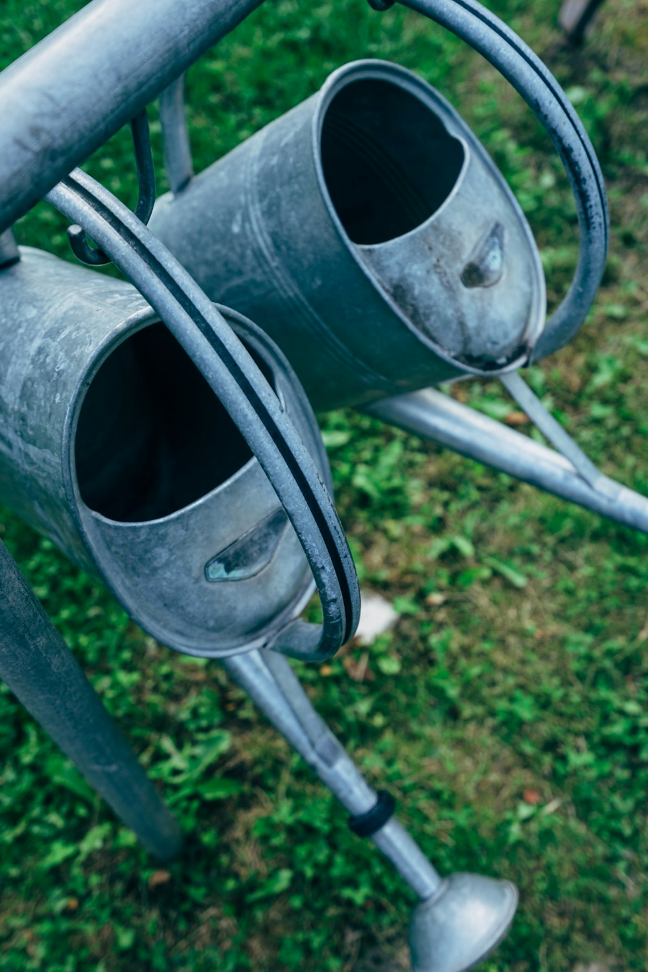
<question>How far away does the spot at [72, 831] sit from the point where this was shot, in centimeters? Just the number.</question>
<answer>104.9</answer>
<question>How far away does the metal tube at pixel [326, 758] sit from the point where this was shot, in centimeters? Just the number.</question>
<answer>86.3</answer>
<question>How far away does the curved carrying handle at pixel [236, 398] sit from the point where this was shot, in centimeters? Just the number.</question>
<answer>56.6</answer>
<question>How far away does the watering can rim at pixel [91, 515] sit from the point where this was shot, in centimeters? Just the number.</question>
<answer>65.8</answer>
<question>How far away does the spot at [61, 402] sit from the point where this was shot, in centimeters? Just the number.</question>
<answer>64.5</answer>
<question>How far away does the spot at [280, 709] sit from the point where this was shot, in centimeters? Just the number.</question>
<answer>85.0</answer>
